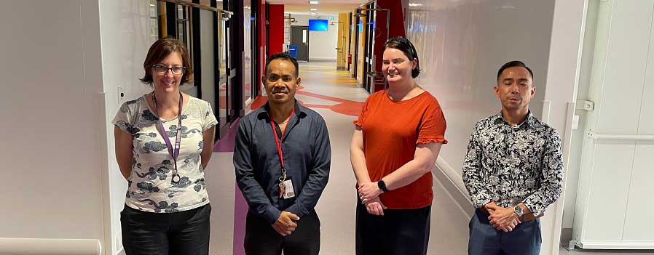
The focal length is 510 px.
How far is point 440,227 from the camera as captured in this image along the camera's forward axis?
454 centimetres

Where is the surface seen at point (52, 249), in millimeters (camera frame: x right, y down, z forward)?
(-1942, 867, 3592)

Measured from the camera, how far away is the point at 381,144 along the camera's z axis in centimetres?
246

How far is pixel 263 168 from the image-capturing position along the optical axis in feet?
7.42

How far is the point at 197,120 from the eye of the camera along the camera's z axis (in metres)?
2.36

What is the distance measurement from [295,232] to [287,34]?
3095 centimetres

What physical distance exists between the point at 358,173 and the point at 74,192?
2.16 metres

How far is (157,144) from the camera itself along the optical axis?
224 cm

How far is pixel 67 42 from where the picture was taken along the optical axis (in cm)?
331

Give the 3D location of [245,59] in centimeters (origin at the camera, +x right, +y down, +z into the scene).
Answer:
(-168, -140, 1040)

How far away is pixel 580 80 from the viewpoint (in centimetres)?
390

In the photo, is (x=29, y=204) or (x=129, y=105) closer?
(x=129, y=105)

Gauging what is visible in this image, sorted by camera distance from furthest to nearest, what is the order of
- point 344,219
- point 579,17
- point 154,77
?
point 344,219
point 579,17
point 154,77

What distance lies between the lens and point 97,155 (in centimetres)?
345

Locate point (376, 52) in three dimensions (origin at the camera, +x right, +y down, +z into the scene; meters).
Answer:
(1.30, -1.95, 13.21)

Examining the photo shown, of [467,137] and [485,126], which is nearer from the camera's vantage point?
[485,126]

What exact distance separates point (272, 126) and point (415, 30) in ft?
20.3

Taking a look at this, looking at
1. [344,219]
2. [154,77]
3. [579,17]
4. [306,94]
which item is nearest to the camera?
[154,77]

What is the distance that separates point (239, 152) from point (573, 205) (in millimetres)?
3017

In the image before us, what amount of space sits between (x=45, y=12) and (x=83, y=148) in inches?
36.2

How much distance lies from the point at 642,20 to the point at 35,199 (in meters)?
4.48

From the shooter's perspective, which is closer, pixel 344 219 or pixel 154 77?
pixel 154 77

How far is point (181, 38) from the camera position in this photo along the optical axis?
18.9 feet
